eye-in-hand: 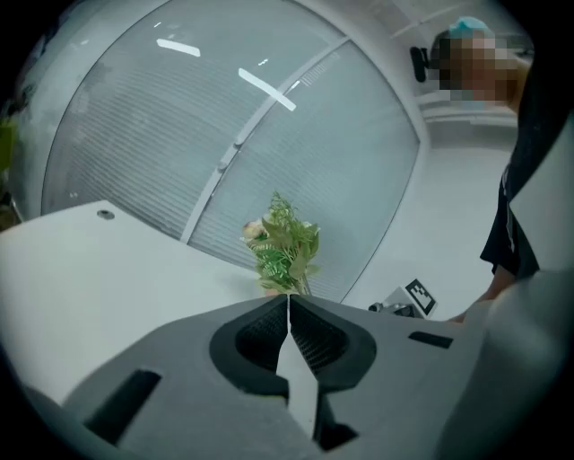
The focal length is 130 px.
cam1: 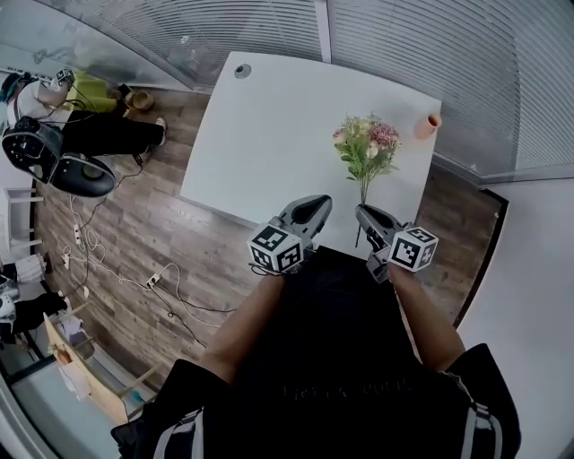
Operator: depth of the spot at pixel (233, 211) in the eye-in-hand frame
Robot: about 52.3 centimeters
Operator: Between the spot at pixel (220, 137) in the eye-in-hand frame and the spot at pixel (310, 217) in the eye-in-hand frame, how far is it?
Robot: about 51.3 centimeters
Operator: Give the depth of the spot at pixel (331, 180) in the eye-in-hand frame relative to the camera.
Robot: about 63.6 centimeters
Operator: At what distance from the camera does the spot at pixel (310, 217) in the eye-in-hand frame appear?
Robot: about 65.0 centimeters
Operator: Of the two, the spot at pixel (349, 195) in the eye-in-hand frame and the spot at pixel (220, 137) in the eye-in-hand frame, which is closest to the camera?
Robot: the spot at pixel (220, 137) in the eye-in-hand frame
